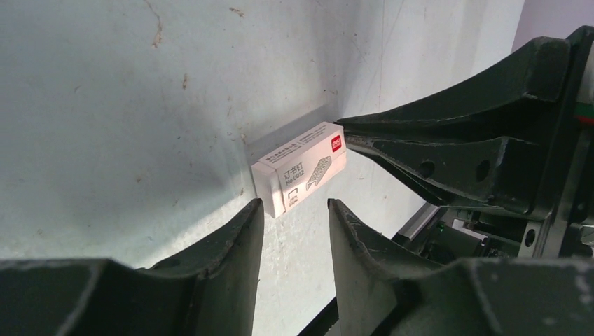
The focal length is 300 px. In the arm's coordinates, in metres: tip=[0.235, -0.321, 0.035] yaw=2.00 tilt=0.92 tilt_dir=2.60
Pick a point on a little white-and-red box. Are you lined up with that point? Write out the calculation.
Little white-and-red box: pixel (291, 171)
Spot straight below the gripper: (280, 197)
Offset right in the image ≈ 0.009 m
Offset up in the image ≈ 0.011 m
Image right, in the arm's axes = (cos(yaw), sin(yaw)) = (cos(2.00), sin(2.00)) = (-0.416, 0.909)
Image up, in the arm's axes = (-sin(yaw), cos(yaw)) = (-0.909, -0.416)
Move = offset right × image right + offset up × image up = 0.009 × (-0.416, 0.909) + 0.011 × (-0.909, -0.416) = (-0.014, 0.004) m
Target = tip + move = (0.235, -0.321) + (-0.014, 0.004) = (0.221, -0.317) m
Distance to move = √((-0.014)² + 0.004²) = 0.015 m
Lined up (within 0.02 m)? 0.015 < 0.02, so yes
